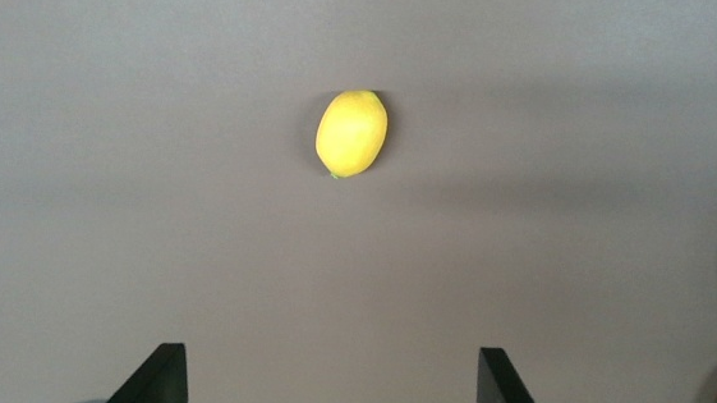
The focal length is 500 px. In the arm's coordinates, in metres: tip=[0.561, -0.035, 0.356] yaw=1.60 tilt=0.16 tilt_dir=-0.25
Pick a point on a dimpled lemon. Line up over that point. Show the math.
Dimpled lemon: at (350, 137)
Going straight down, the gripper lands at: (367, 169)
Offset right in the image ≈ -0.013 m
Offset up in the image ≈ 0.035 m
Image right, in the arm's axes = (cos(yaw), sin(yaw)) = (cos(1.60), sin(1.60)) = (-0.029, 1.000)
Image up, in the arm's axes = (-sin(yaw), cos(yaw)) = (-1.000, -0.029)
Move = offset right × image right + offset up × image up = -0.013 × (-0.029, 1.000) + 0.035 × (-1.000, -0.029) = (-0.035, -0.014) m
New position = tip + move = (0.561, -0.035) + (-0.035, -0.014) = (0.526, -0.049) m
Distance to move = √((-0.035)² + (-0.014)²) = 0.038 m
Lined up before the move (within 0.02 m)? 0.038 ≥ 0.02, so no
